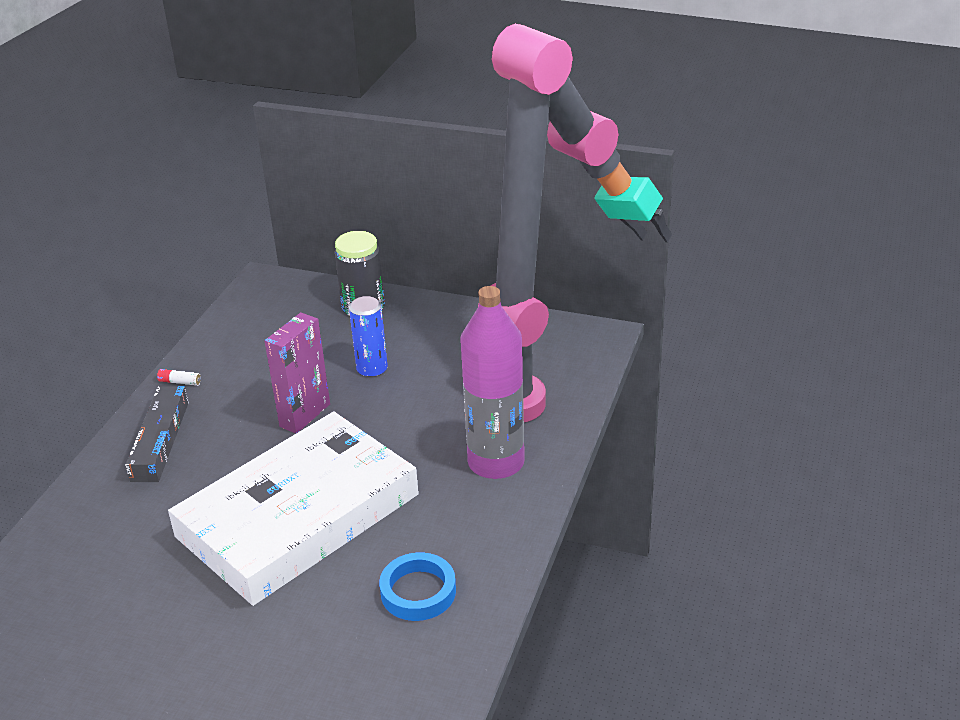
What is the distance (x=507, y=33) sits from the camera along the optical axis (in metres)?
1.686

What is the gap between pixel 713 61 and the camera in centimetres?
477.7

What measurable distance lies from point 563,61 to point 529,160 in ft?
0.480

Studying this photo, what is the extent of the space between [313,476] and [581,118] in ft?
2.165

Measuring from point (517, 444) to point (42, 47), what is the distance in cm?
404.2

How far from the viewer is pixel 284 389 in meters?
1.935

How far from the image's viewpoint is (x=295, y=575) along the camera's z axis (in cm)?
173.1

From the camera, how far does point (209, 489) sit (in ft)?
5.921

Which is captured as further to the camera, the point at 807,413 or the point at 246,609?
the point at 807,413

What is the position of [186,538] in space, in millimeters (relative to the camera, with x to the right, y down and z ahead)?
(-419, 255, 1771)

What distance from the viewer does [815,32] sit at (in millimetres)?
4964

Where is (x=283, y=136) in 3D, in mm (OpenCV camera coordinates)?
(-374, -425, 2360)

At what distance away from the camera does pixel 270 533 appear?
1.727 m

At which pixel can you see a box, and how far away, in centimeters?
(297, 372), 193.4 centimeters

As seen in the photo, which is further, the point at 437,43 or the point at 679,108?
the point at 437,43

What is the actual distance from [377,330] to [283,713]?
70.0 cm

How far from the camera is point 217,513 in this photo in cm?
176.4

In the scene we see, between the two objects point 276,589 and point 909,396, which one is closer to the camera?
point 276,589
